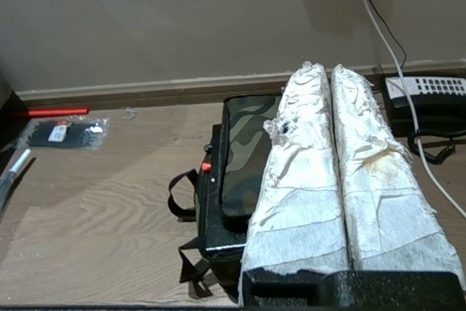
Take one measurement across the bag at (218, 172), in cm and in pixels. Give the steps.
Actual size ≈ 37.0 cm
Edge pixels: (192, 286), (236, 96)
Size in the image = sqrt((236 - 192)^2 + (286 - 96)^2) = 195 px
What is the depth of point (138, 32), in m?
0.934
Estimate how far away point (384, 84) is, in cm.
99.5
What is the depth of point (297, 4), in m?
0.886
